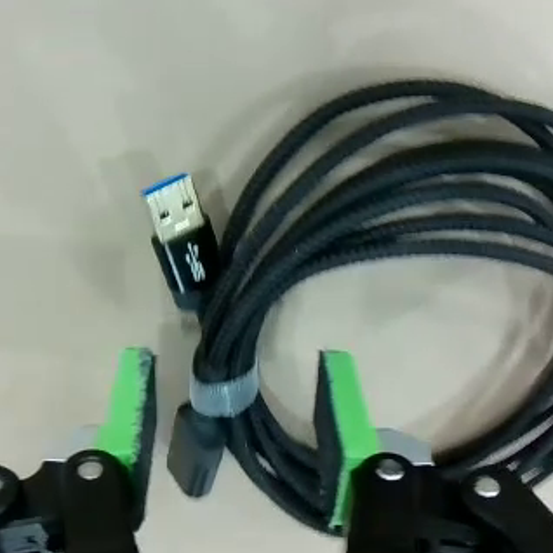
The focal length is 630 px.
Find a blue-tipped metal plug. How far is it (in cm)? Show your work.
Pixel: (179, 232)
Edge pixels: (164, 181), (203, 297)
Size in the image = √((203 − 164)² + (297 − 181)²) = 122 px
Physical size ≈ 3.1 cm
Depth = focal length × physical size / size in the image = 630 × 3.1 / 122 = 16.0 cm
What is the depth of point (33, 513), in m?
0.09
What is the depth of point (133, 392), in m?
0.13
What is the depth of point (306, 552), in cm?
20.9
